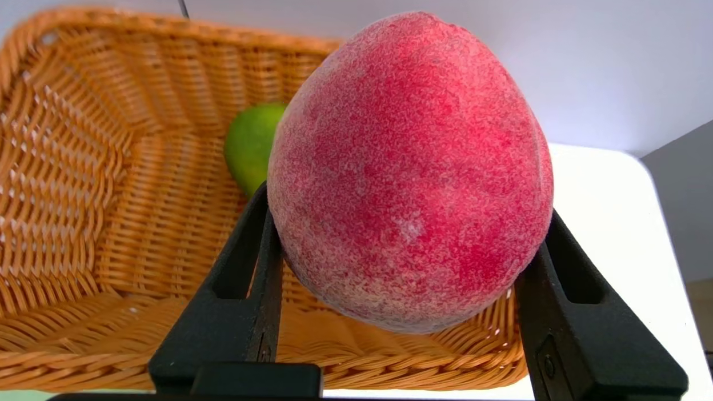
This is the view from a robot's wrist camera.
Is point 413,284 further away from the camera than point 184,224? no
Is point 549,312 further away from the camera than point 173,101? no
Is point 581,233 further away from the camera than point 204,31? yes
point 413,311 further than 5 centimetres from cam yes
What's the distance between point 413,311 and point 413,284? roughly 0.8 centimetres
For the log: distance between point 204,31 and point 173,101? roughly 6.3 centimetres
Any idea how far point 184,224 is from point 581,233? roughly 31.0 centimetres
